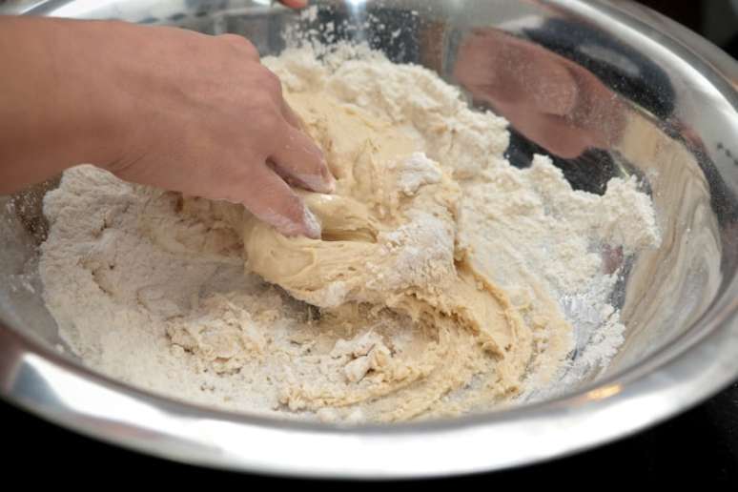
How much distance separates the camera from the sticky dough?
67.0 cm
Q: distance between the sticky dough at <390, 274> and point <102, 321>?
15.1 cm
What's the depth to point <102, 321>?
64.7 cm
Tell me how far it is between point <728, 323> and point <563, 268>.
16.2 cm
